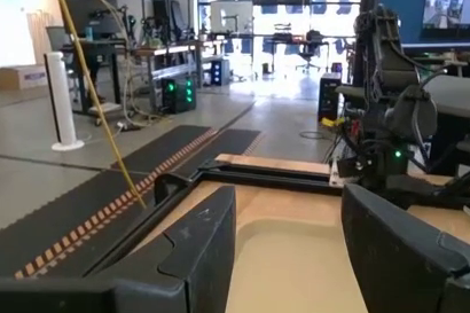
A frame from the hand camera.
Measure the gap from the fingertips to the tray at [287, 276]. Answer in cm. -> 44.2 centimetres.
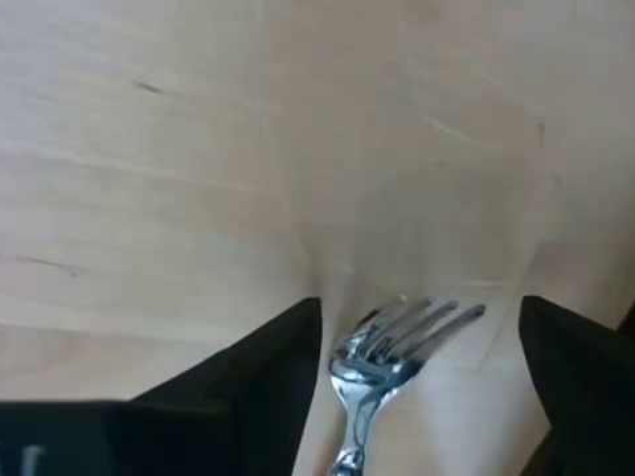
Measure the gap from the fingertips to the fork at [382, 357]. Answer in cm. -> 1.8 centimetres.
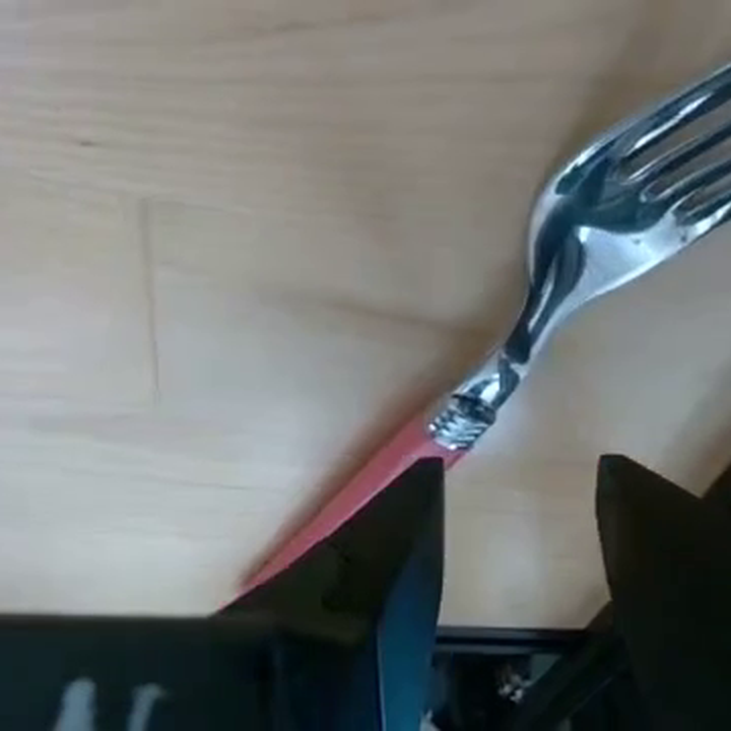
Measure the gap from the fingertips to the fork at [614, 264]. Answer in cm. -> 3.8 centimetres.
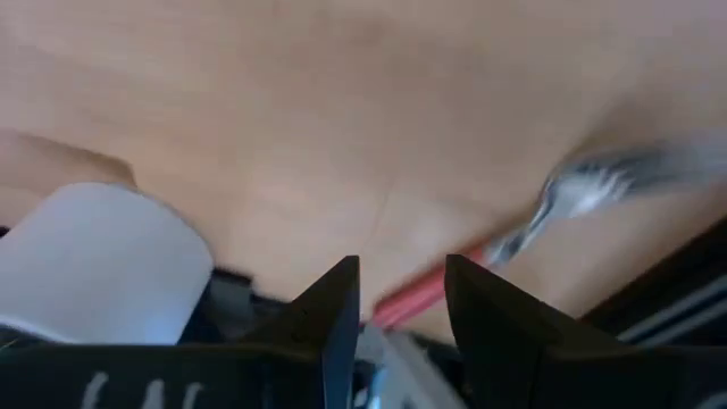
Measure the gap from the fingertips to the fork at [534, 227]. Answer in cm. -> 8.6 centimetres.
